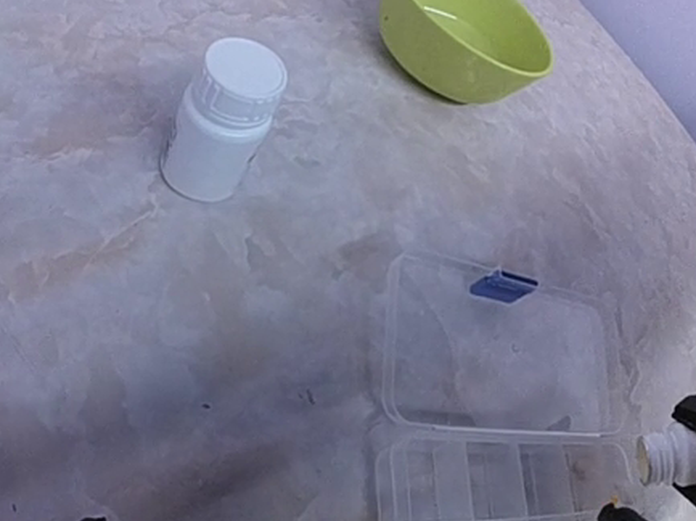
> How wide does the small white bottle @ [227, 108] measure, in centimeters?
3.1 centimeters
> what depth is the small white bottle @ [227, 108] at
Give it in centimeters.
17.2 centimeters
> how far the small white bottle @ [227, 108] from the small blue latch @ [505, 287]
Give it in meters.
0.138 meters
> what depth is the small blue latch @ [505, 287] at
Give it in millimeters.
239 millimeters
